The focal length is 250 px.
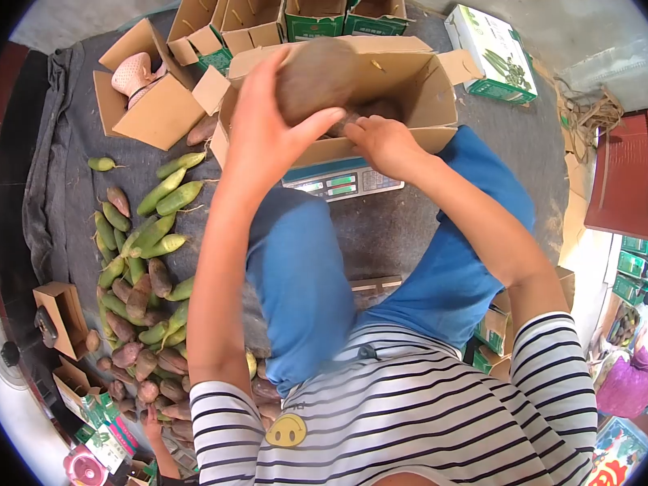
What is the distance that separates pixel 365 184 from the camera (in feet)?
2.171

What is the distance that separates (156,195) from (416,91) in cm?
78.9

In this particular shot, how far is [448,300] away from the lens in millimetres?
370

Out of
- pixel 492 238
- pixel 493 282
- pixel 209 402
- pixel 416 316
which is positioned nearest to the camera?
pixel 209 402

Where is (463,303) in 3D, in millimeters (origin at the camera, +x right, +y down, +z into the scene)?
(227, 101, 355)

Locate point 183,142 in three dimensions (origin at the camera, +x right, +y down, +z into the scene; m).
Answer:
(-0.463, -0.326, 0.675)

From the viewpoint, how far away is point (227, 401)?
210 millimetres

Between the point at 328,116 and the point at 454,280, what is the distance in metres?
0.308

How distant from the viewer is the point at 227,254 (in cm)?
20.6

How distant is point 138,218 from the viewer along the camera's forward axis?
2.368ft

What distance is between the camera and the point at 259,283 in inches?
11.29

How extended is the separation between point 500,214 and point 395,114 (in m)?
0.390

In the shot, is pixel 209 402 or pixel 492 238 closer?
pixel 209 402

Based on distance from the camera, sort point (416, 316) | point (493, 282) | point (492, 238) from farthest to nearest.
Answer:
point (416, 316) > point (493, 282) > point (492, 238)

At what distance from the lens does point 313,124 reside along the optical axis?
0.203m

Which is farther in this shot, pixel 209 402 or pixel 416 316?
pixel 416 316

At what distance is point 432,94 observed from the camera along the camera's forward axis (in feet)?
1.263

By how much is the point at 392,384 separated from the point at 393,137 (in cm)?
29.8

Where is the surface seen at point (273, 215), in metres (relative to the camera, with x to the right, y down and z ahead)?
(-0.051, -0.028, 0.251)

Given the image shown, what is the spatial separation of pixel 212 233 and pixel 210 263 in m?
0.027

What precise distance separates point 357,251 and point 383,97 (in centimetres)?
43.2

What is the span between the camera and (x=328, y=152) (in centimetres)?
37.7
